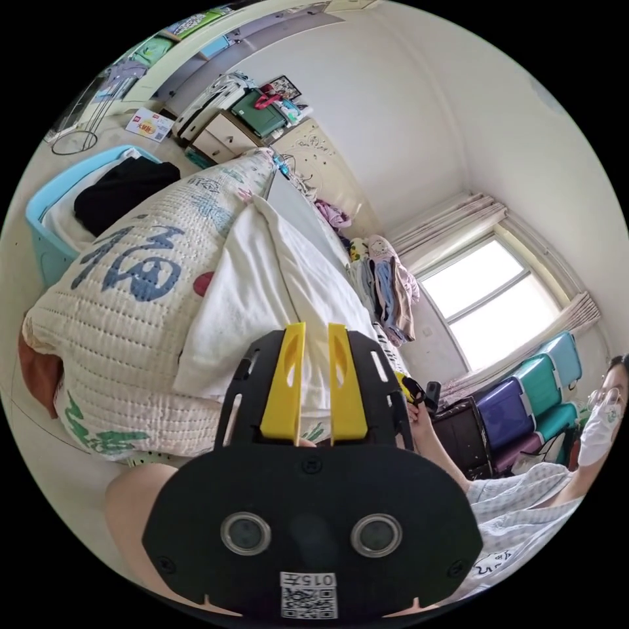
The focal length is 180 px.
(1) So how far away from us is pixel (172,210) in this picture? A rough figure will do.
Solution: about 17 centimetres
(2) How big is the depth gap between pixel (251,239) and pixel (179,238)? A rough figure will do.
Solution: about 11 centimetres
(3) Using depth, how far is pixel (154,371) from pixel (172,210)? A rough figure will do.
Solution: about 20 centimetres
